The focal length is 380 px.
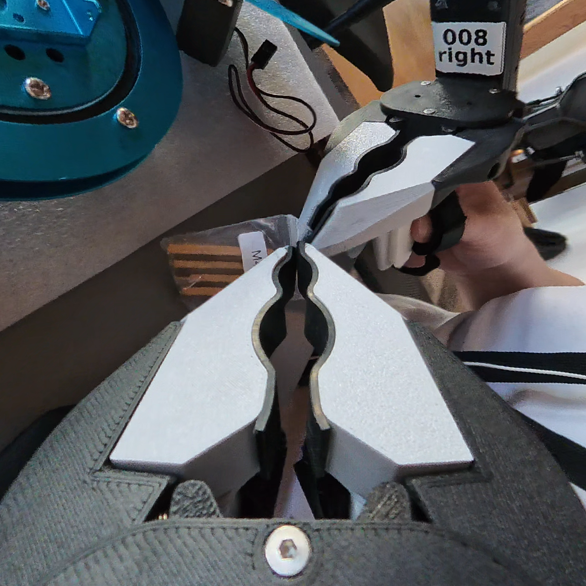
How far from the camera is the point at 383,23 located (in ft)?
3.74

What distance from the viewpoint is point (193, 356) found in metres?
0.09

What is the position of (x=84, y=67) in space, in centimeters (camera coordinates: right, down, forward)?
(-6.2, -6.7, 11.4)

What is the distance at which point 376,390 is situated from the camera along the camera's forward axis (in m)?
0.08

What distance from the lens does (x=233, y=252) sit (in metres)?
0.15

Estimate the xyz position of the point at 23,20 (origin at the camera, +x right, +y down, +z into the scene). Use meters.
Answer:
(-0.073, -0.074, 0.104)

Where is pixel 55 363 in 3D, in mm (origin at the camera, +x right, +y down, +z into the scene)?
(-73, 22, 121)

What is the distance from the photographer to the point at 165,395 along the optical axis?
0.255 ft

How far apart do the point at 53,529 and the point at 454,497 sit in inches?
2.38

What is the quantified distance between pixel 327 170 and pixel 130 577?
6.54 inches

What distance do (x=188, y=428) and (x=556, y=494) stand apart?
0.202ft

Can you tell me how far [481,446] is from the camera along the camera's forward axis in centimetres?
6.7

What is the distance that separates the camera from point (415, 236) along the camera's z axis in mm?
197

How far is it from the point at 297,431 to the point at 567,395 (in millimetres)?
132

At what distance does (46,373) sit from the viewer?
11.9cm

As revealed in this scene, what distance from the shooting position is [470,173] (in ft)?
0.56
